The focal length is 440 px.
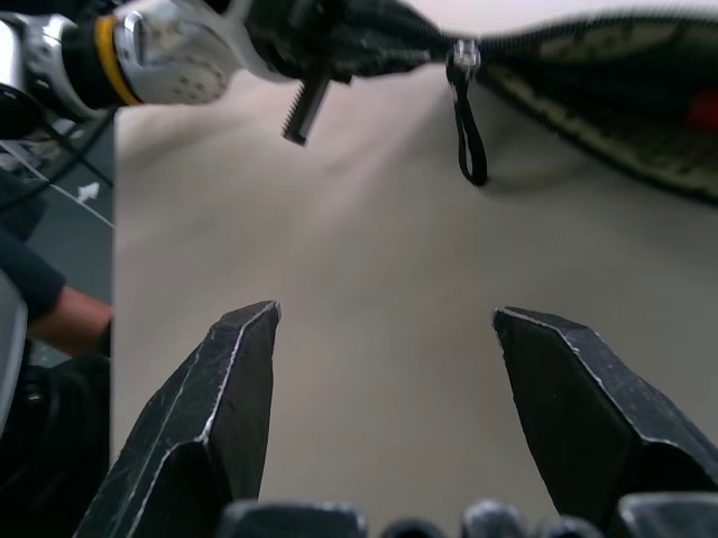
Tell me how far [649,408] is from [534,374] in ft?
0.07

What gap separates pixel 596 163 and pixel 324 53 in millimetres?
144

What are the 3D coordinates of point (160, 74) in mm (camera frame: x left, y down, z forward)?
(131, -133, 299)

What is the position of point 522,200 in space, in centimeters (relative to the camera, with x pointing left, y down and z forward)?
(-7.9, -3.2, 20.6)

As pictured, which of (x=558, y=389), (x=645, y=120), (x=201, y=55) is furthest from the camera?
(x=201, y=55)

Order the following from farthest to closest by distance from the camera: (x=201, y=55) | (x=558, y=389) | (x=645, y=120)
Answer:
(x=201, y=55) > (x=645, y=120) > (x=558, y=389)

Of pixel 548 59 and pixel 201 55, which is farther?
pixel 201 55

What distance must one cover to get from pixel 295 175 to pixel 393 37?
0.10 meters

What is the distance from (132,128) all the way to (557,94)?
1.142ft

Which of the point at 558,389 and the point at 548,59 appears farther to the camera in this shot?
the point at 548,59

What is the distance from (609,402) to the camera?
6.2cm

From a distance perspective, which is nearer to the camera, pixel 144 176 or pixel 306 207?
pixel 306 207

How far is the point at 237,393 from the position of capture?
0.07 m

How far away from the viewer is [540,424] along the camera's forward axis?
0.269 ft

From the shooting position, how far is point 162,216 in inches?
11.96

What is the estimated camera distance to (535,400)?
83 mm

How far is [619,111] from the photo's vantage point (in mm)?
206

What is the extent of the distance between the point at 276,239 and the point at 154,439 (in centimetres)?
19.8

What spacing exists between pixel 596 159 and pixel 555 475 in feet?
0.57

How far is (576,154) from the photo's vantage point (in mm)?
209

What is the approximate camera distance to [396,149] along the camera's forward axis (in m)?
0.26

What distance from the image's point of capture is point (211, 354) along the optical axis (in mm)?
70

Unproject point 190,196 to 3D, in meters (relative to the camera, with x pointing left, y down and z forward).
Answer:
(0.112, -0.050, 0.305)
